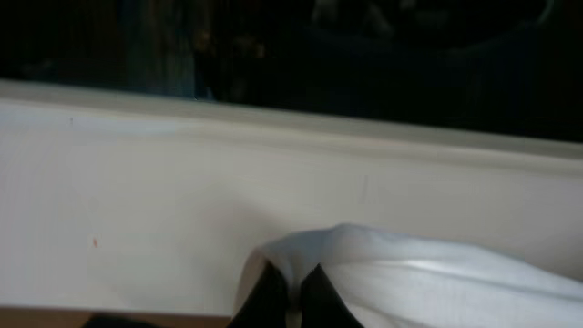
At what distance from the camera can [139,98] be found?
13.87 inches

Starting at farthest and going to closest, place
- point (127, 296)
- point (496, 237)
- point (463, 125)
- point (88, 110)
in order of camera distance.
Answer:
1. point (127, 296)
2. point (496, 237)
3. point (463, 125)
4. point (88, 110)

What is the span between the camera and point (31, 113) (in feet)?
1.08

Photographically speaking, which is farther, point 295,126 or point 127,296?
point 127,296

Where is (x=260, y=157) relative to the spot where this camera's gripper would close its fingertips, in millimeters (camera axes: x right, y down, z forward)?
(-40, -43, 269)

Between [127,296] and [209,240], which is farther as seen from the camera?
[127,296]

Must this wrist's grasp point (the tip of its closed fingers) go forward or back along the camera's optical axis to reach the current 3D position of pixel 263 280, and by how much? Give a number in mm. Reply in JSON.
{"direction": "back", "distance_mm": 22}

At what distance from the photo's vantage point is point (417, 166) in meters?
0.38

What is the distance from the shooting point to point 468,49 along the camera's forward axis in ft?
1.19

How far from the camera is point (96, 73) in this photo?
0.35 m

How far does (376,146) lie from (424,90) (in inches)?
3.95

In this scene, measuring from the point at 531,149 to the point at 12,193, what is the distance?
68.4 cm

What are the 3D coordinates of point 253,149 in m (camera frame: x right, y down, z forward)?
(-0.048, -0.018, 0.361)

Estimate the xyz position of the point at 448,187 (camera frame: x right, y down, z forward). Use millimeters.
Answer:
(206, 30, 391)

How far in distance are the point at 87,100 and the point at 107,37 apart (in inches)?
2.99

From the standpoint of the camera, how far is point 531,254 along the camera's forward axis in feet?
1.50

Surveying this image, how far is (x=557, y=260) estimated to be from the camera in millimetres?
466

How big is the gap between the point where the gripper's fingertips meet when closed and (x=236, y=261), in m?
0.38

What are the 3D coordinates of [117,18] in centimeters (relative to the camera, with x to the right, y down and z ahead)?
(-19.7, -16.4, 32.8)

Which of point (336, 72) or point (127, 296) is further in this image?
point (127, 296)

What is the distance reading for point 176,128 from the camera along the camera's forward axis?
13.64 inches

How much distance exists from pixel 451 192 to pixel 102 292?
0.56 meters

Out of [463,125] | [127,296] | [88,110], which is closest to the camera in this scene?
[88,110]

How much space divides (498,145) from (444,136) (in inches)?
2.92

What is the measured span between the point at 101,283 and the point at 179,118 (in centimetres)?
32.3

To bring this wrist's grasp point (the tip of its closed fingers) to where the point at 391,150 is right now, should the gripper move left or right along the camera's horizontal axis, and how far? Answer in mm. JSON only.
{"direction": "right", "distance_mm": 124}

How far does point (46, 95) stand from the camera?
0.34 m
